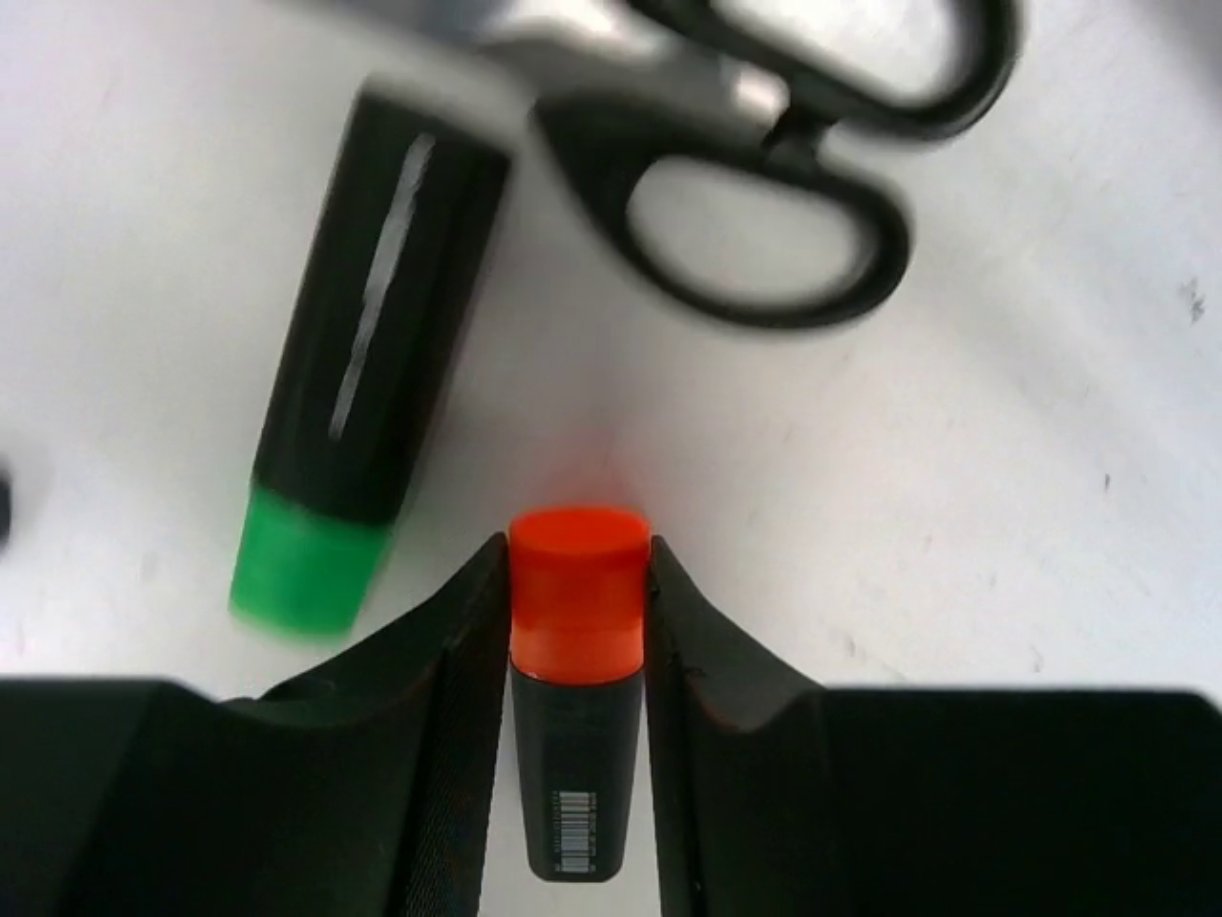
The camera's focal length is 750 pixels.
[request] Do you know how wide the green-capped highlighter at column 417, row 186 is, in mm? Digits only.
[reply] 26
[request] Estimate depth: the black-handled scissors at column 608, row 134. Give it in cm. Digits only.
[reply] 11.0
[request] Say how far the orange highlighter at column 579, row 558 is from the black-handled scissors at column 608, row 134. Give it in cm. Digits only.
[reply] 6.7
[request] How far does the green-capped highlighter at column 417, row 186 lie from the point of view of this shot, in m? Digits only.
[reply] 0.110
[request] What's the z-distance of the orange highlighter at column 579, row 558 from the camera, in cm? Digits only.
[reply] 12.8
